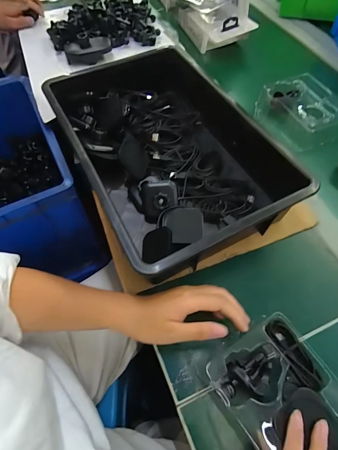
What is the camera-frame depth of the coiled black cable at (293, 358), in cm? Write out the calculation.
Edges: (272, 319), (317, 391)
True span parallel to the image plane ≈ 9.6 cm
Span in the image = √((317 - 272)² + (391 - 319)²) = 85 px
Focal length ≈ 270 px
Depth = focal length × true span / span in the image = 270 × 9.6 / 85 = 30.5 cm
